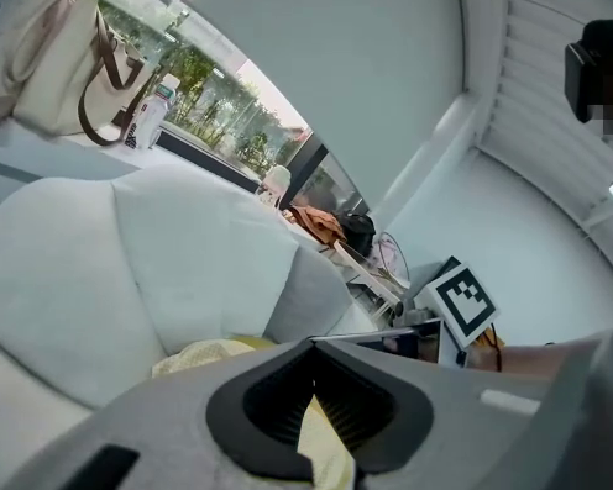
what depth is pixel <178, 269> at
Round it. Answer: Measured from the camera, pixel <178, 269> is 0.30 meters away.
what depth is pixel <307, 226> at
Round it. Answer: Measured from the camera, pixel <307, 226> is 1.01 meters away.
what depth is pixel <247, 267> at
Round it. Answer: Measured from the camera, pixel <247, 267> is 0.43 meters away.
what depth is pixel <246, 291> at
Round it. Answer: Measured from the camera, pixel <246, 291> is 0.43 meters away.
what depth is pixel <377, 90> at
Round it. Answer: Measured from the camera, pixel <377, 90> is 0.80 meters away.
